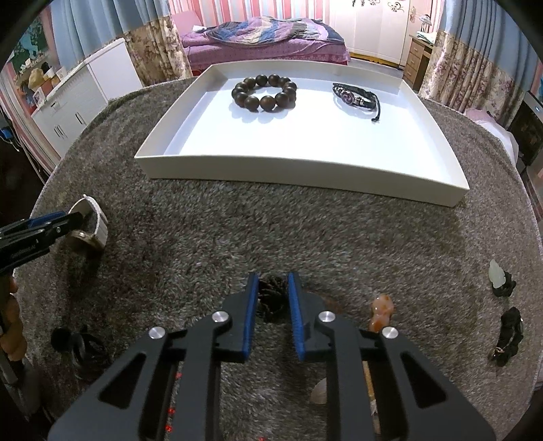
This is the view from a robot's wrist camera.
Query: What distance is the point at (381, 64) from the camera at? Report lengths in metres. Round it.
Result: The point at (381, 64) sits about 2.23 m away.
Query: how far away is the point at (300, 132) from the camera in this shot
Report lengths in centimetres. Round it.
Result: 21 cm, roughly.
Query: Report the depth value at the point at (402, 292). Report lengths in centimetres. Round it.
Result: 13 cm, roughly.
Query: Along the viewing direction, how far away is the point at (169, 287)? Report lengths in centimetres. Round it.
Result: About 14 cm.
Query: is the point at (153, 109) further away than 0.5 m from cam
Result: No.
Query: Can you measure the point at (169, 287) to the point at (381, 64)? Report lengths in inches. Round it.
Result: Estimated: 147 in.
